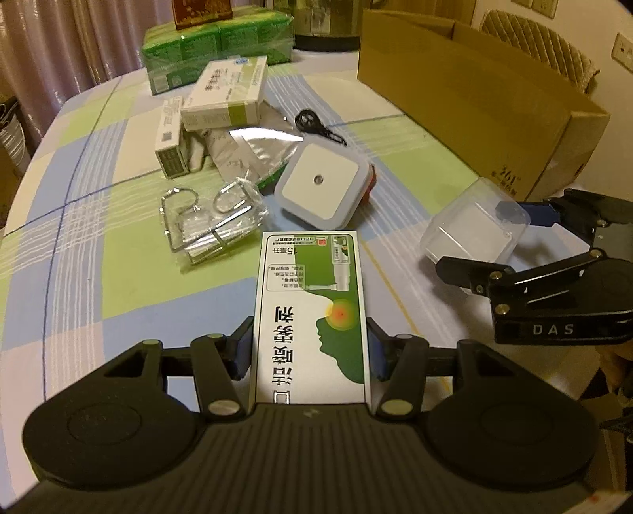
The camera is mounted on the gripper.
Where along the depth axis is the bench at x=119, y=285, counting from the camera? Roughly 20.1 centimetres.
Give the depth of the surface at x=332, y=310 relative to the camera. It's 14.2 centimetres away.
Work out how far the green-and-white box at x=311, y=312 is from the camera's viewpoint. 14.2 centimetres from the camera.
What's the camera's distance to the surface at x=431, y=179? About 28.0 centimetres.
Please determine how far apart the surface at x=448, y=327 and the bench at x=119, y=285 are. Roughly 25.3 centimetres.
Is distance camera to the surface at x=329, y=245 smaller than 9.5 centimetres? Nope
